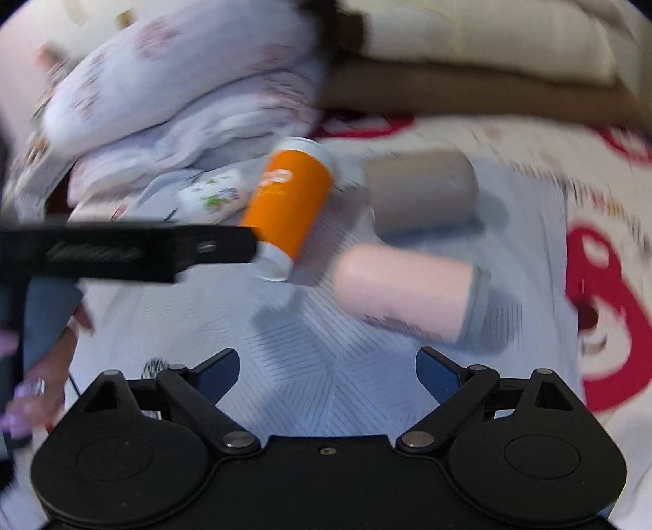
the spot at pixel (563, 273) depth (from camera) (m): 0.251
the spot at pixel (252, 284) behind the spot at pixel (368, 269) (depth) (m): 0.087
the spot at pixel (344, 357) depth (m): 0.244
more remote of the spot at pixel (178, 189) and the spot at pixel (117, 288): spot at pixel (178, 189)
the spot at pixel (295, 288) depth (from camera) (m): 0.296
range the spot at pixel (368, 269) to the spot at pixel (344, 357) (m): 0.076
